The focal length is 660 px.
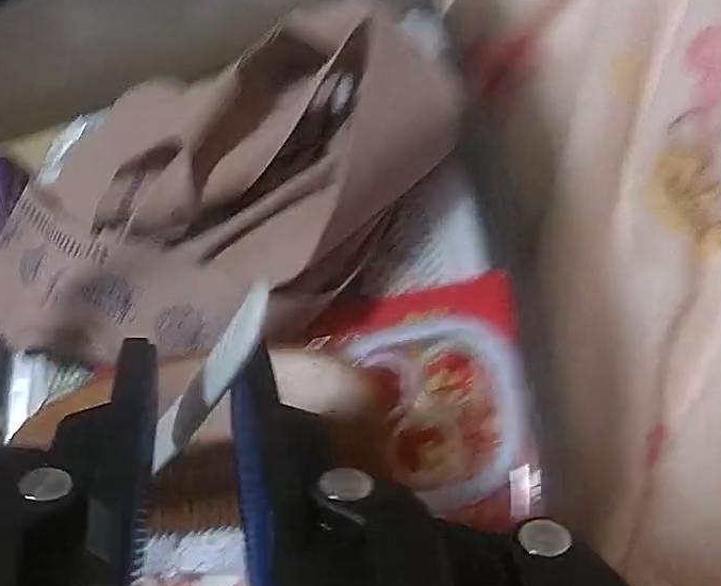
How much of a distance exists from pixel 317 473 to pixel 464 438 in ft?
0.262

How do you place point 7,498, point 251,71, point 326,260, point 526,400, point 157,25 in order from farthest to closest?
point 157,25 > point 251,71 > point 326,260 > point 526,400 > point 7,498

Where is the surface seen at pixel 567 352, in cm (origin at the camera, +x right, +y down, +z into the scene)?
(6.6, 2.0, 20.2)

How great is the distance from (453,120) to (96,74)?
0.178m

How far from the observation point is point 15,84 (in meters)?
0.268

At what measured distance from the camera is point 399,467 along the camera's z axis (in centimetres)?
16.2

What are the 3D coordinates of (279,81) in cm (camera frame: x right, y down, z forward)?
(-2.6, -7.0, 21.1)

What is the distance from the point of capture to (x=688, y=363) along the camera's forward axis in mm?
189

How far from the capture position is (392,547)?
0.248 ft

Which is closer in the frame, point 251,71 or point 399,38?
point 399,38

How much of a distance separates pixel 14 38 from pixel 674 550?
317 millimetres

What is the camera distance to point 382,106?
0.180m

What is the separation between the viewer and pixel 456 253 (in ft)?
0.641

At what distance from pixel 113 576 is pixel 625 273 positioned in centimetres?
18.0

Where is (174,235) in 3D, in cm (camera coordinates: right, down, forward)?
(-5.7, -1.7, 19.6)

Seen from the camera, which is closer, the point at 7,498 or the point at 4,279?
the point at 7,498

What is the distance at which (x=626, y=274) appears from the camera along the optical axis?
203mm

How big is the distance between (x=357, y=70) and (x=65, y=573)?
16.9 cm

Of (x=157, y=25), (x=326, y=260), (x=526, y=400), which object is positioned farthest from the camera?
(x=157, y=25)

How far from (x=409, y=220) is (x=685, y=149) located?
0.103 m

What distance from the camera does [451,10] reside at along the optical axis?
261 mm

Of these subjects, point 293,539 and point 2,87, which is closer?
point 293,539

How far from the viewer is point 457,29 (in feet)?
0.839
